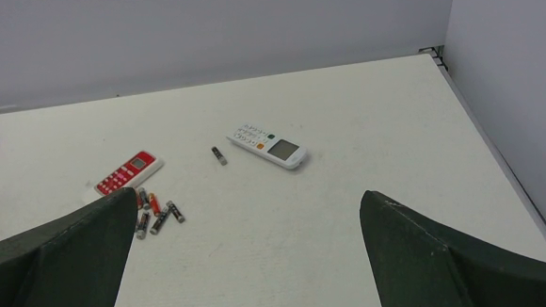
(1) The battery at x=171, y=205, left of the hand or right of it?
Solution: left
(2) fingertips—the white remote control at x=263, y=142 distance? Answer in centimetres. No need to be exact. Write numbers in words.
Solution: forty-three centimetres
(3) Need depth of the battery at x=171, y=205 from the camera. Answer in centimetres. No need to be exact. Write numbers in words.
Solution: fifty-three centimetres
